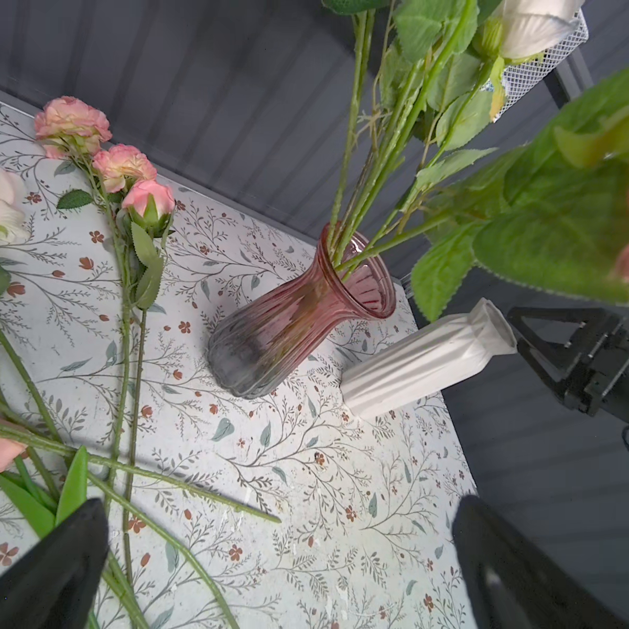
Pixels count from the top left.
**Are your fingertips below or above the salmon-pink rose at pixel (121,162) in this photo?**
below

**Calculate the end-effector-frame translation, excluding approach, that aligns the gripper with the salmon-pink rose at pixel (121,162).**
187 mm to the left, 51 mm up

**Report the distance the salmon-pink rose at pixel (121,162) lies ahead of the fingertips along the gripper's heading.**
399 mm

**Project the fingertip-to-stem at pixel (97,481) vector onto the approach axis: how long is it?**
153 mm

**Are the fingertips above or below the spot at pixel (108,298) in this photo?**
below

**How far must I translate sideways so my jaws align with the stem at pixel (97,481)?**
156 mm to the left

